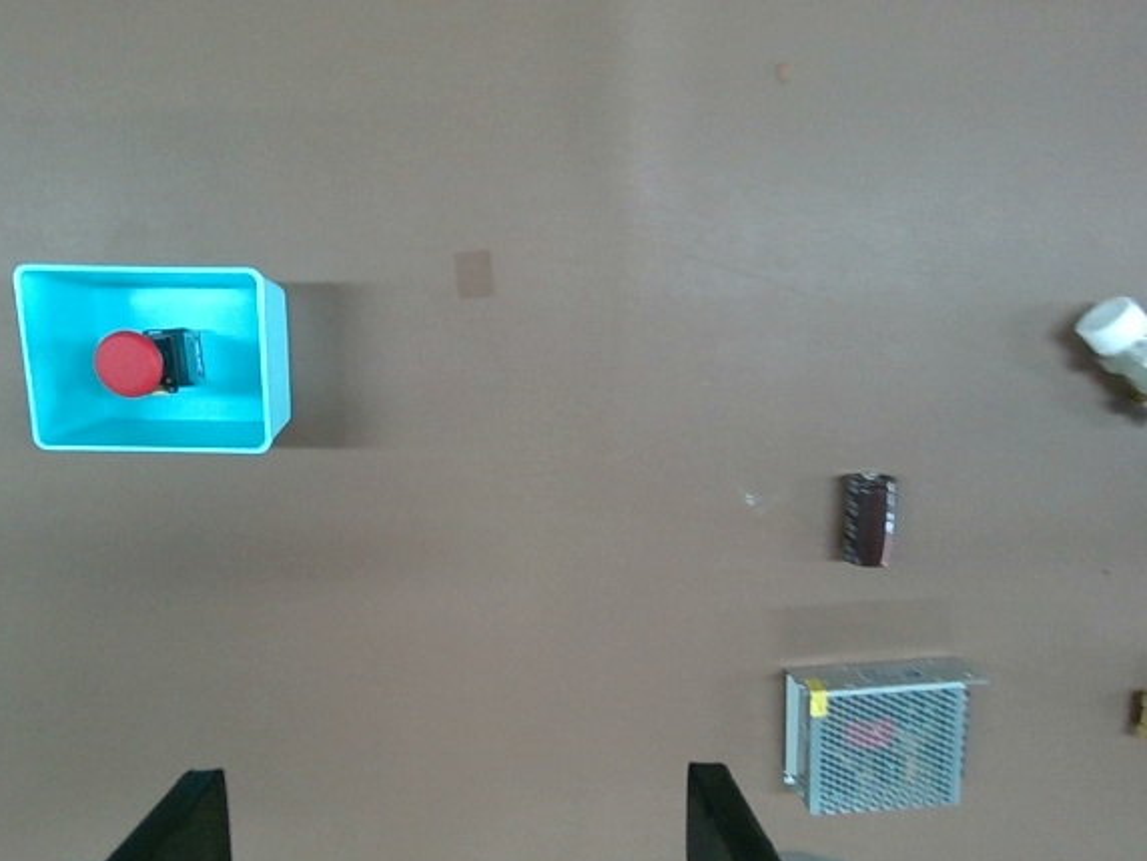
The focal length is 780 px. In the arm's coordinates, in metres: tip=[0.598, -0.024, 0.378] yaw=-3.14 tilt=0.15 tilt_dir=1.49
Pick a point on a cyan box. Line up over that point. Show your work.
Cyan box: at (273, 360)
Where the gripper would land: (503, 450)
Error right in the image ≈ -0.137 m
Error up in the image ≈ 0.068 m
Image right, in the arm's axes = (cos(yaw), sin(yaw)) = (cos(-3.14), sin(-3.14)) = (-1.000, -0.002)
Image up, in the arm's axes = (-sin(yaw), cos(yaw)) = (0.002, -1.000)
Move = error right × image right + error up × image up = -0.137 × (-1.000, -0.002) + 0.068 × (0.002, -1.000) = (0.137, -0.068) m
New position = tip + move = (0.598, -0.024) + (0.137, -0.068) = (0.735, -0.092) m
Distance to move = √(0.137² + (-0.068)²) = 0.153 m
Lined up before moving (within 0.02 m)? 0.153 ≥ 0.02, so no
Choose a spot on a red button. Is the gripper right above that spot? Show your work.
Red button: at (129, 364)
Where the gripper would land: (503, 450)
Error right in the image ≈ -0.213 m
Error up in the image ≈ 0.069 m
Image right, in the arm's axes = (cos(yaw), sin(yaw)) = (cos(-3.14), sin(-3.14)) = (-1.000, -0.002)
Image up, in the arm's axes = (-sin(yaw), cos(yaw)) = (0.002, -1.000)
Move = error right × image right + error up × image up = -0.213 × (-1.000, -0.002) + 0.069 × (0.002, -1.000) = (0.213, -0.069) m
New position = tip + move = (0.598, -0.024) + (0.213, -0.069) = (0.811, -0.093) m
Distance to move = √(0.213² + (-0.069)²) = 0.224 m
Lined up (within 0.02 m)? 0.224 ≥ 0.02, so no
